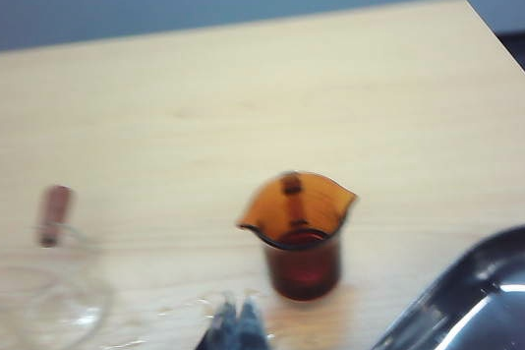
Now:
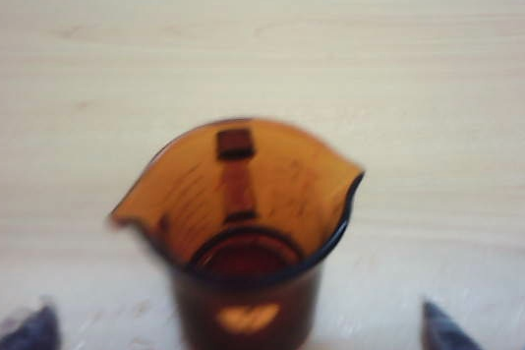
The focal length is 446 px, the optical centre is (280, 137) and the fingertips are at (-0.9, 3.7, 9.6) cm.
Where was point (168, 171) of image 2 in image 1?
[260, 201]
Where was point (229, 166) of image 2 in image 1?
[289, 197]
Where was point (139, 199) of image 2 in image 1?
[248, 216]
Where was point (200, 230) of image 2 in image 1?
[278, 230]
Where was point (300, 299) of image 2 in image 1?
[328, 258]
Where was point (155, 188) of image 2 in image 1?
[255, 210]
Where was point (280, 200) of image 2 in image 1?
[315, 213]
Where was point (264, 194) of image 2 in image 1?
[307, 210]
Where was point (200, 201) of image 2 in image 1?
[277, 215]
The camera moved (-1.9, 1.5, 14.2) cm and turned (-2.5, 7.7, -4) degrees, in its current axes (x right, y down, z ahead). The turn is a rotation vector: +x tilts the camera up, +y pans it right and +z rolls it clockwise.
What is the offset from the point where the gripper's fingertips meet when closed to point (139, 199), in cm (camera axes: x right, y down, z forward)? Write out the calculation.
Match in image 1: (248, 216)
Lens distortion: small
Without the rotation = (248, 216) rotated by (2.5, -7.7, 4) degrees = (182, 193)
Shift in x = 182 - 139 = 43 px
Pixels from centre = 182 - 280 = -98 px
Depth = (focal length · move right - pixels from centre · move ahead) / shift = (446 · (-1.9) - (-98) · 14.2) / 43 = (-847.4 - (-1391.6)) / 43 = 544.2 / 43 = 12.7 cm
Right of the camera = (x - centre x) · depth / focal length = (139 - 280) · 12.7 / 446 = -4.0 cm
Down from the camera = (y - centre y) · depth / focal length = (199 - 137) · 12.7 / 446 = 1.8 cm
Offset = (right, down, depth) - fingertips = (-4.0, 1.8, 12.7) - (-0.9, 3.7, 9.6) = (-3.1, -1.9, 3.1) cm
Between the fingers? no
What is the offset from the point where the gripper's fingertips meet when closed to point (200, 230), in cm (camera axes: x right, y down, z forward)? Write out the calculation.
Match in image 1: (278, 230)
Lens distortion: small
Without the rotation = (278, 230) rotated by (2.5, -7.7, 4) degrees = (212, 208)
Shift in y = 208 - 230 = -22 px
Pixels from centre = 208 - 137 = 71 px
Depth = (focal length · move down - pixels from centre · move ahead) / shift = (446 · 1.5 - 71 · 14.2) / (-22) = (669 - 1008.2) / (-22) = -339.2 / (-22) = 15.4 cm
Right of the camera = (x - centre x) · depth / focal length = (200 - 280) · 15.4 / 446 = -2.8 cm
Down from the camera = (y - centre y) · depth / focal length = (230 - 137) · 15.4 / 446 = 3.2 cm
Offset = (right, down, depth) - fingertips = (-2.8, 3.2, 15.4) - (-0.9, 3.7, 9.6) = (-1.9, -0.5, 5.8) cm
Between the fingers? no
